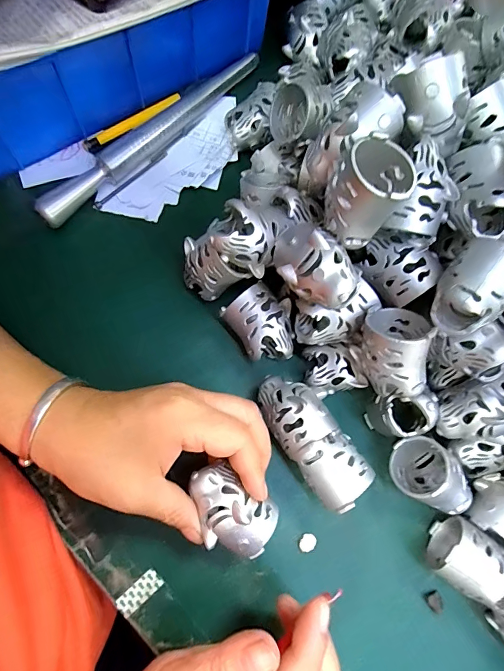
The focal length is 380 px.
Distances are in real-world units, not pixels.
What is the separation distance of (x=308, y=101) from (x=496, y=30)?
0.135m

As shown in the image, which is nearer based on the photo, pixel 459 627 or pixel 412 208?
pixel 412 208

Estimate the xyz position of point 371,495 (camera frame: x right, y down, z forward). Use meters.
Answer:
(0.085, 0.114, 0.269)

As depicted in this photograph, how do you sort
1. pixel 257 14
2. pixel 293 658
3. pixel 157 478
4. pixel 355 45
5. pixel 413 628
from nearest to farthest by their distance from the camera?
pixel 293 658 < pixel 157 478 < pixel 413 628 < pixel 355 45 < pixel 257 14

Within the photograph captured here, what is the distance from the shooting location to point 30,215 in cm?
30.5

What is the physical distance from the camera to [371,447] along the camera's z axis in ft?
0.913

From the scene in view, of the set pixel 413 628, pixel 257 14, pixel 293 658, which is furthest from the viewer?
pixel 257 14

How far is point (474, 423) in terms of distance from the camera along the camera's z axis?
233 mm

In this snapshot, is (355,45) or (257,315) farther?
(355,45)

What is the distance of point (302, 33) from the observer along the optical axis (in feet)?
1.101

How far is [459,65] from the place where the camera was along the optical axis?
0.208 m

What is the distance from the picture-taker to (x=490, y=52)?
0.873 ft

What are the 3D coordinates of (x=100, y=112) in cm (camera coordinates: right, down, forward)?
(-12.5, -18.4, 32.2)

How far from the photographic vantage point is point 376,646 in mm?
244

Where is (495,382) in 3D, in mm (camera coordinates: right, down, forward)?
(151, 29, 234)

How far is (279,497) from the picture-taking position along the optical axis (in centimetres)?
26.2

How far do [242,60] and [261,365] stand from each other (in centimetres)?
27.4

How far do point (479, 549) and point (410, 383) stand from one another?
0.358 ft

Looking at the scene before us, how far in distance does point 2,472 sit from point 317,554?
0.663 ft

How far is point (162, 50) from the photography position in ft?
1.004

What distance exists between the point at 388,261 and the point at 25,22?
264mm

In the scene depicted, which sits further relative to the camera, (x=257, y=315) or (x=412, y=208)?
(x=257, y=315)

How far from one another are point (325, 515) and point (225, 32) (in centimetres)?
38.6
